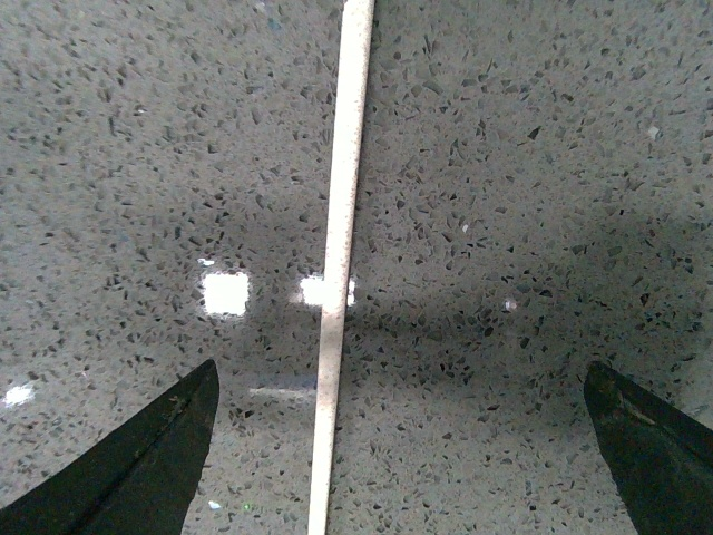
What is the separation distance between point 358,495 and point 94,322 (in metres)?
0.095

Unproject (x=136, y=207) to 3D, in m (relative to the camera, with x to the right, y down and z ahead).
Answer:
(-0.061, -0.018, 0.122)

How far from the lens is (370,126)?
0.371ft

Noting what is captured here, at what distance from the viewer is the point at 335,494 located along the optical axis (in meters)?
0.136

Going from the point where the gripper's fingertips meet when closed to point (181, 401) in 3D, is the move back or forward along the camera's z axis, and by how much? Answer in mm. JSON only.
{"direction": "back", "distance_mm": 19}

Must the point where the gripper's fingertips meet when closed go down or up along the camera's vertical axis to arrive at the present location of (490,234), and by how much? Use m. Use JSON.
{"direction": "up", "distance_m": 0.033}

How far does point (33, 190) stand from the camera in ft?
0.404

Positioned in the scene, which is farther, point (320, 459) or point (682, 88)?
point (320, 459)

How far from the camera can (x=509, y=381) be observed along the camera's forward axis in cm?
12.4

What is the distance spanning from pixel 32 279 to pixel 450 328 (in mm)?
122

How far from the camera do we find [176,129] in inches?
4.59

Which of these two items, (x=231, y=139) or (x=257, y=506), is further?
(x=257, y=506)

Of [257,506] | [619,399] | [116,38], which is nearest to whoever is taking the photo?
[619,399]

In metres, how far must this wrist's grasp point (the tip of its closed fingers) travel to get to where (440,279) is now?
0.032

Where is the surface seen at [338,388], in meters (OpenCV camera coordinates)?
(-0.005, 0.034, 0.129)

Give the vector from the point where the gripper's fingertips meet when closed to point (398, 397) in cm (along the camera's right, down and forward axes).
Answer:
(0.4, 1.3, 2.7)

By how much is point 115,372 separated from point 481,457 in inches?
4.42

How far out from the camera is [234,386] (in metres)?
0.131

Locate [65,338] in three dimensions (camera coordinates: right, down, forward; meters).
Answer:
(-0.088, 0.020, 0.132)

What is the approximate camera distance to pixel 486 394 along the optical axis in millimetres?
125

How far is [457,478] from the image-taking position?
0.132 metres

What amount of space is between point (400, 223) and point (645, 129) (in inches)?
2.54

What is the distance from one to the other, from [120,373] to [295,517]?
70 millimetres

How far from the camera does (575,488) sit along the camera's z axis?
0.424 feet

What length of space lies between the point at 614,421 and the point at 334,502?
0.283 ft

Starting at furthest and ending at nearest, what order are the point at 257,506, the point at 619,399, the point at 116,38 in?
1. the point at 257,506
2. the point at 116,38
3. the point at 619,399
